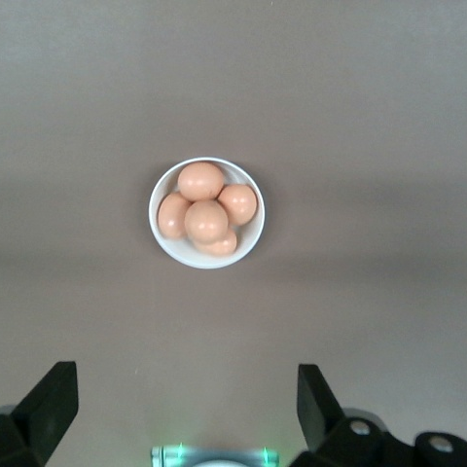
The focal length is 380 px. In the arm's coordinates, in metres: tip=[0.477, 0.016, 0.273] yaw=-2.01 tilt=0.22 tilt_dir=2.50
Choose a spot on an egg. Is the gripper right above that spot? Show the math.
Egg: at (200, 179)
Going straight down, the gripper lands at: (211, 226)
Error right in the image: about -0.012 m
Error up in the image: about 0.041 m
Image right, in the arm's axes = (cos(yaw), sin(yaw)) = (cos(-2.01), sin(-2.01)) = (-0.425, -0.905)
Image up, in the arm's axes = (-sin(yaw), cos(yaw)) = (0.905, -0.425)
Move = error right * image right + error up * image up = -0.012 * (-0.425, -0.905) + 0.041 * (0.905, -0.425) = (0.042, -0.007) m
Goal = tip + move = (0.477, 0.016) + (0.042, -0.007) = (0.519, 0.009) m
Distance to move = sqrt(0.042^2 + (-0.007)^2) = 0.043 m
Lined up (within 0.02 m)? 0.043 >= 0.02, so no
